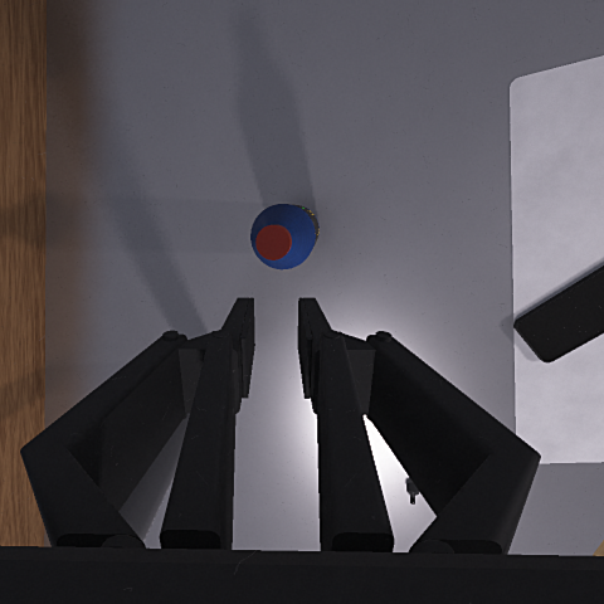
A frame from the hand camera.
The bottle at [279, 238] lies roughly 6.0 inches from the fingertips.
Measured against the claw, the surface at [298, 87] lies right.
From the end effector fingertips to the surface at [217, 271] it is 14.2 inches.
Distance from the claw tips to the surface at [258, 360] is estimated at 15.1 inches.
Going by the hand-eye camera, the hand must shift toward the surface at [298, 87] up.
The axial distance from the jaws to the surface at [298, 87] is 13.4 inches.
